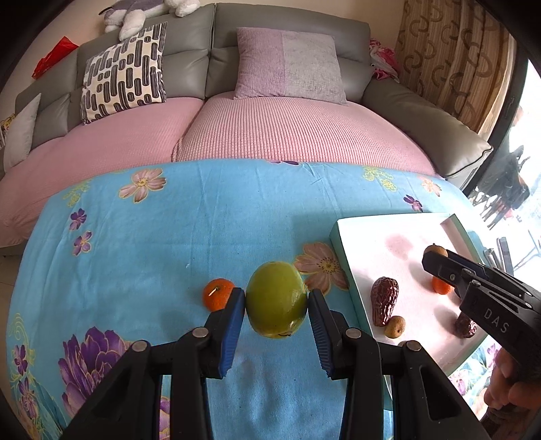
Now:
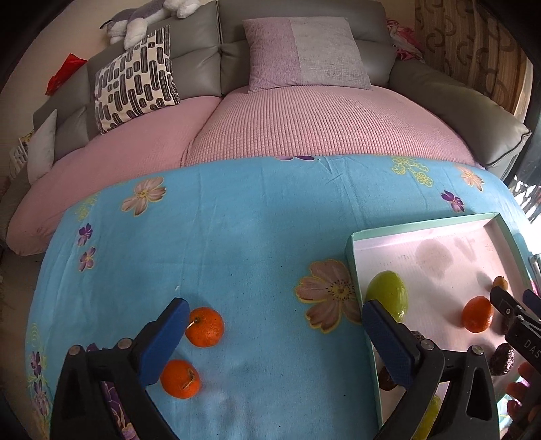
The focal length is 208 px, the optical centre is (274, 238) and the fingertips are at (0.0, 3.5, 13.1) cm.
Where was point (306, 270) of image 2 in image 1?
[300, 250]
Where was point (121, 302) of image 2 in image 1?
[126, 283]
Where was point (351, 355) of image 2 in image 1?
[343, 314]
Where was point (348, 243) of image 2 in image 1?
[333, 229]
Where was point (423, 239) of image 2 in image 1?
[390, 229]
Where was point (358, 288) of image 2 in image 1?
[345, 262]
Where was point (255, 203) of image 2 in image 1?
[254, 196]
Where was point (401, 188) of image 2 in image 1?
[371, 191]
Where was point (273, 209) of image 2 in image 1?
[269, 201]
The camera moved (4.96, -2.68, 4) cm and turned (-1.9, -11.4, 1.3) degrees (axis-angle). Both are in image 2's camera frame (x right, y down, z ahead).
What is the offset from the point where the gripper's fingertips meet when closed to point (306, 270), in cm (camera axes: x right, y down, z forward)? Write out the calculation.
Same point in image 1: (300, 250)
Lens distortion: small
Corrected for the turn = (300, 250) rotated by (1.9, 11.4, -1.3) degrees = (344, 242)
Disparity in x = 344 - 306 = 38 px
Pixels from centre = 344 - 274 = 70 px
Depth = (focal length × move right - pixels from centre × move ahead) / disparity = (208 × 4.96 - 70 × 4) / 38 = (1031.68 - 280) / 38 = 751.68 / 38 = 19.8 cm
Right of the camera = (x - centre x) × depth / focal length = (306 - 274) × 19.8 / 208 = 3.0 cm
Down from the camera = (y - centre y) × depth / focal length = (270 - 238) × 19.8 / 208 = 3.0 cm
From the fingertips = (right, down, depth) - fingertips = (3.0, 3.0, 19.8) - (0.0, 3.5, 13.1) = (3.0, -0.5, 6.7) cm
Between the fingers? no
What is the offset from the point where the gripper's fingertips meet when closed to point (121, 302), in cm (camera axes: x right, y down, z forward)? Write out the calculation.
Same point in image 1: (126, 283)
Lens distortion: too large to triangulate
Depth by eye ≈ 18.8 cm
Right of the camera ≈ -18.0 cm
Down from the camera ≈ 7.5 cm
From the fingertips = (right, down, depth) - fingertips = (-18.0, 7.5, 18.8) - (0.0, 3.5, 13.1) = (-18.0, 4.0, 5.7) cm
Between the fingers? no
